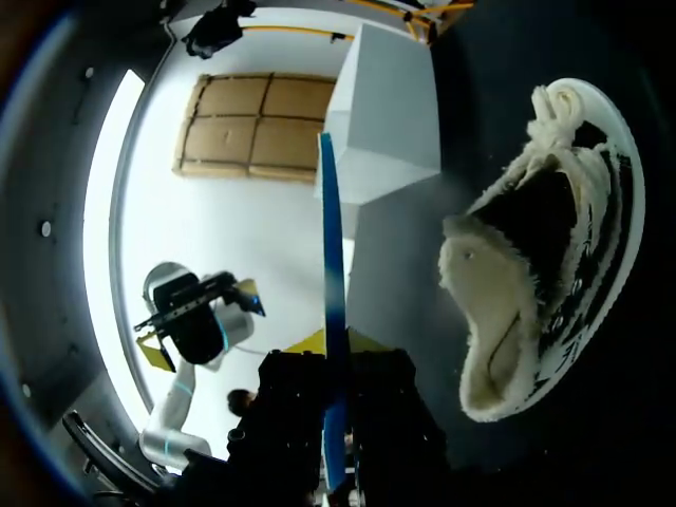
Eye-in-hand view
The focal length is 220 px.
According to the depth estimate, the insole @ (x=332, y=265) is ten centimetres from the camera.
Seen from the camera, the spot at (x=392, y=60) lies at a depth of twenty-six centimetres.
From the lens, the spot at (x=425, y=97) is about twenty-seven centimetres away.
